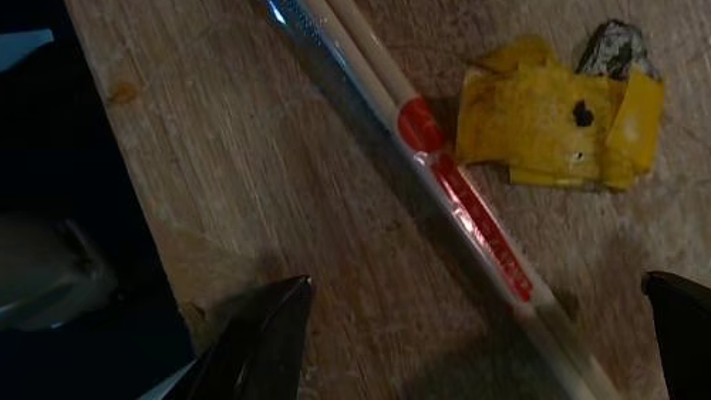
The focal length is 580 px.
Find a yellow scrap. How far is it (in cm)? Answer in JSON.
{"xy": [558, 124], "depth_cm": 11.4}
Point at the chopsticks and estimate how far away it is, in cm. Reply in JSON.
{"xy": [437, 182], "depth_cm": 11.3}
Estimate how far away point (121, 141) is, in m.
0.114
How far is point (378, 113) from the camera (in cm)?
11.3
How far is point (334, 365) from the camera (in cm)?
11.7
